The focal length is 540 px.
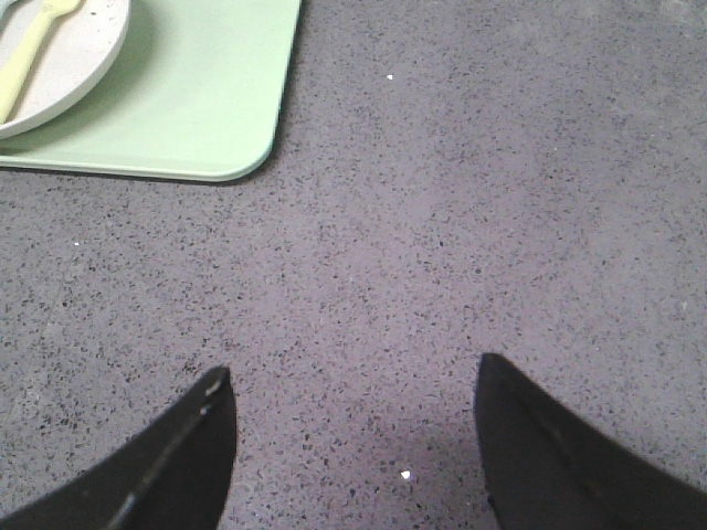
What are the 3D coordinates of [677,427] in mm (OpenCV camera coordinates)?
(161, 86, 269)

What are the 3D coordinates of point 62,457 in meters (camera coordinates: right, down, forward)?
(-0.138, 0.099, 0.263)

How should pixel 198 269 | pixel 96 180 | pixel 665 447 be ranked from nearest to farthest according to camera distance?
pixel 665 447
pixel 198 269
pixel 96 180

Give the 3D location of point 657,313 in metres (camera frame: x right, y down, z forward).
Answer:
(0.168, 0.033, 0.300)

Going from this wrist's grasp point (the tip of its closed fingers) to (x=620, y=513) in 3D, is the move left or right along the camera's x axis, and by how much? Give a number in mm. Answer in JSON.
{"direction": "right", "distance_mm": 27}

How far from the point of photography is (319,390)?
279mm

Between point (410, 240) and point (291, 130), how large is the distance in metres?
0.116

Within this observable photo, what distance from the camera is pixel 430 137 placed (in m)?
0.365

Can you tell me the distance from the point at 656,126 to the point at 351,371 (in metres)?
0.266

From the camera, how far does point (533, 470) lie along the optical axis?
0.084 meters

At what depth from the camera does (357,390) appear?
10.97 inches

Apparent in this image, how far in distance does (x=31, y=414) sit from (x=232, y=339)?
0.339ft

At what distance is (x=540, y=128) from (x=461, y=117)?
0.175 ft

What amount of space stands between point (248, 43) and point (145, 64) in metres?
0.076

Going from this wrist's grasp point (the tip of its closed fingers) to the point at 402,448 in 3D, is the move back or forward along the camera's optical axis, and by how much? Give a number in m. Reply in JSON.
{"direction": "forward", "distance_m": 0.148}

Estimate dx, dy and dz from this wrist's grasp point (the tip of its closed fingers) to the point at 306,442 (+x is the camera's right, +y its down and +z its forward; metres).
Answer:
(-0.024, 0.061, 0.149)

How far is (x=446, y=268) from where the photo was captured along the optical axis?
1.031 ft

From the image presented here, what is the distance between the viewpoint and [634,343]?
0.955 ft

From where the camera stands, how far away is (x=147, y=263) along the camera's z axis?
1.043 ft

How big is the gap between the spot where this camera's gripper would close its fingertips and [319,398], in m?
0.167

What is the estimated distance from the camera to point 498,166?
35.3cm

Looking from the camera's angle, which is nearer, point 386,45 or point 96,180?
point 96,180

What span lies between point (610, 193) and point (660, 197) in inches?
1.19

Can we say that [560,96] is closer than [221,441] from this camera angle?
No

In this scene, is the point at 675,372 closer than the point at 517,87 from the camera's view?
Yes

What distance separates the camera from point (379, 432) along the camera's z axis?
0.268 meters

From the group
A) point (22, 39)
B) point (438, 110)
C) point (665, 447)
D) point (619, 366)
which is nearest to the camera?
point (665, 447)
